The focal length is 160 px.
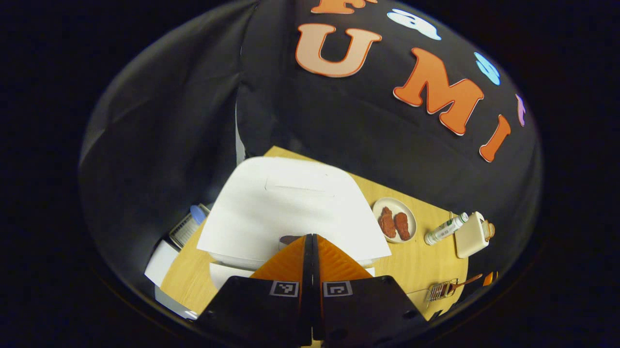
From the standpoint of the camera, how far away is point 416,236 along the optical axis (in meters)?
0.44

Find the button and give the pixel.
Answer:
(289, 239)

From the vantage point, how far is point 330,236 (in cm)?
19.8

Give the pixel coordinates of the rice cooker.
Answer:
(290, 213)

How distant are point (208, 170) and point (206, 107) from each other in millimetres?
399

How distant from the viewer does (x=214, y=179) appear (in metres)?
0.81

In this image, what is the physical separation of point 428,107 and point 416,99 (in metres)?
0.06

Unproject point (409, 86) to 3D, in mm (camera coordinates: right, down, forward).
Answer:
(343, -360, 359)

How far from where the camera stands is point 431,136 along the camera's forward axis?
43.8cm

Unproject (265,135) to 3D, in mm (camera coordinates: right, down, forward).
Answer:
(-248, -272, 811)

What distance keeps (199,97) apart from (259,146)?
49.8cm

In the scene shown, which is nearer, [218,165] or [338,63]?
[338,63]

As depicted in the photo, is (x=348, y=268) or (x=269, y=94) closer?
(x=348, y=268)

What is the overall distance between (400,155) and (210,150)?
896mm

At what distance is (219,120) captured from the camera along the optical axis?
0.63 m

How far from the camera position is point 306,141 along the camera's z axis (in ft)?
2.30

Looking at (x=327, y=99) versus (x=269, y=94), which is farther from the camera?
(x=269, y=94)

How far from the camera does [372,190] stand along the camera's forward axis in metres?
0.59

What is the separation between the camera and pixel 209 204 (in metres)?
0.85
